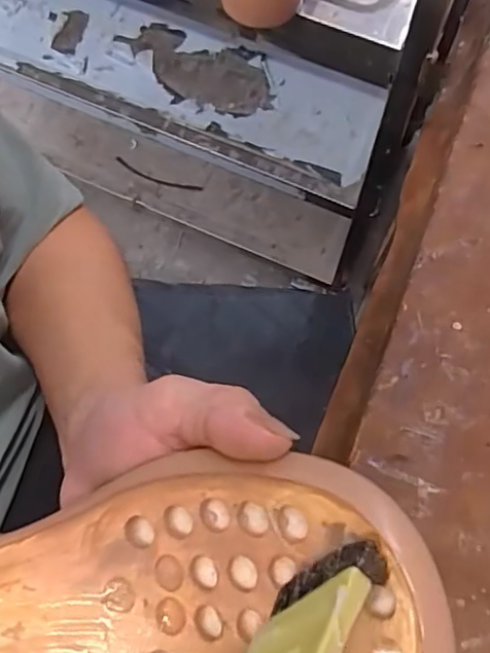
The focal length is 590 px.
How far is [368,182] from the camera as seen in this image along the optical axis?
2.150ft

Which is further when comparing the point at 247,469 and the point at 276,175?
the point at 276,175

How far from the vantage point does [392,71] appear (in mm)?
484

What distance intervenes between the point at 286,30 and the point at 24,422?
1.245 ft

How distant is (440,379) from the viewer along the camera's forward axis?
16.53 inches

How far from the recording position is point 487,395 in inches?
16.32

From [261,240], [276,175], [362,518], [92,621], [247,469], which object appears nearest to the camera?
[362,518]

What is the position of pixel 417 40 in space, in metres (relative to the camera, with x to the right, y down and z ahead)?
(0.140, -0.233, 0.456)

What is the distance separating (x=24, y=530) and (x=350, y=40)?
1.417 feet

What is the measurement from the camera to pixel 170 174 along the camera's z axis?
3.569 feet

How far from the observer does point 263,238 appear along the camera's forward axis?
40.12 inches

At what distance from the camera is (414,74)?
1.557 feet

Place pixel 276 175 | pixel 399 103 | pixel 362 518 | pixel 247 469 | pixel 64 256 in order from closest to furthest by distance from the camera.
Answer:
1. pixel 362 518
2. pixel 247 469
3. pixel 64 256
4. pixel 399 103
5. pixel 276 175

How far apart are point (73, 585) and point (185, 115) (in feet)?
2.197

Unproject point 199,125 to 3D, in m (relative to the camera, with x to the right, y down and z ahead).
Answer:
(-0.059, -0.271, 0.772)

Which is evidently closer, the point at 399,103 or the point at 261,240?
the point at 399,103

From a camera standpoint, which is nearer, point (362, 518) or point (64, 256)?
point (362, 518)

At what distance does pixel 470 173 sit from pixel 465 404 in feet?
0.621

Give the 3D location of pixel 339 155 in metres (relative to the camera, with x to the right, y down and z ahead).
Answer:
(0.124, -0.225, 0.746)

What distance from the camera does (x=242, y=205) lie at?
104.4cm

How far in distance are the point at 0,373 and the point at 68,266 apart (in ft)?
0.238

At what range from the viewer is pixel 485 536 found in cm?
39.1

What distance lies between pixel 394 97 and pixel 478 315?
0.216 metres
